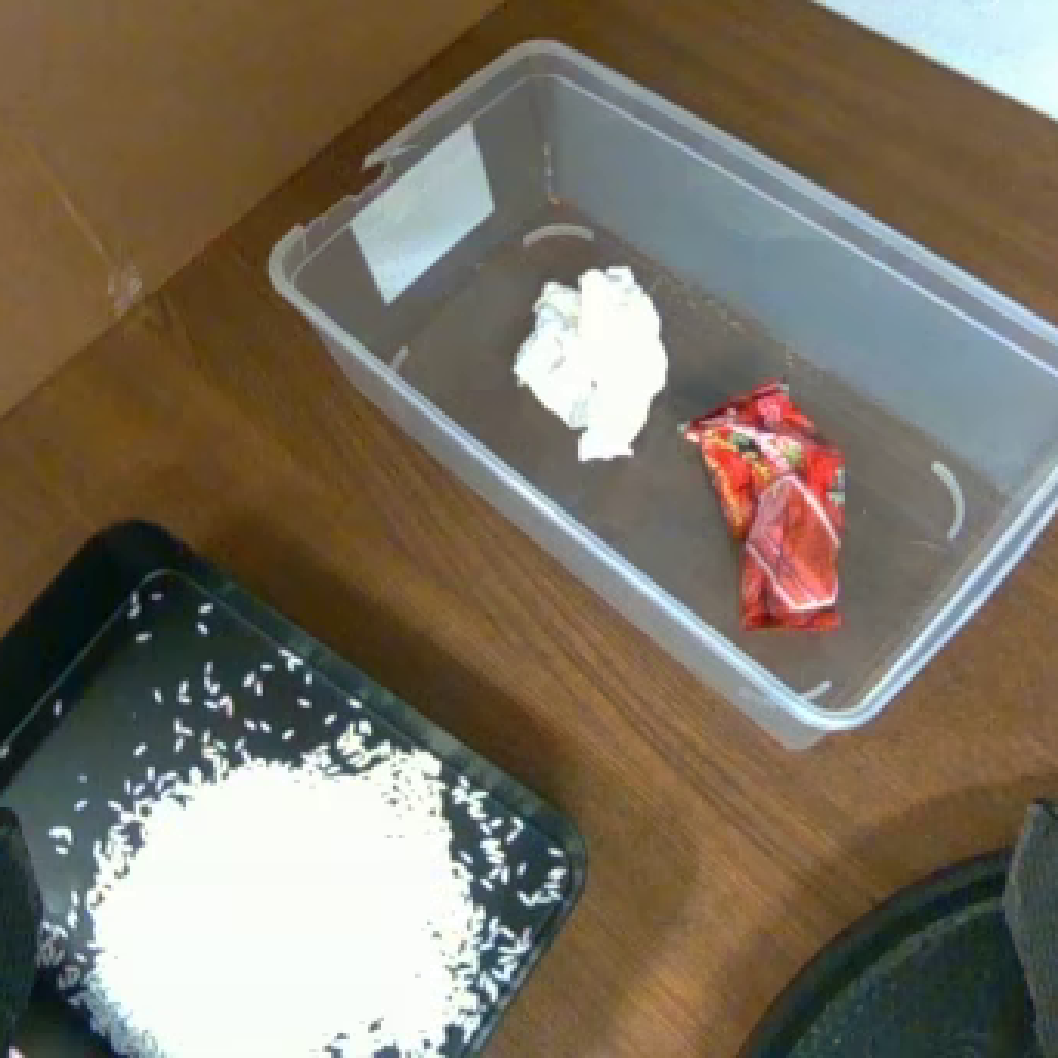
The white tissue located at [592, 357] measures 7cm across.
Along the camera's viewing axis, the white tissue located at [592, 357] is 48cm out.
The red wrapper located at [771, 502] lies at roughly 44cm from the camera.
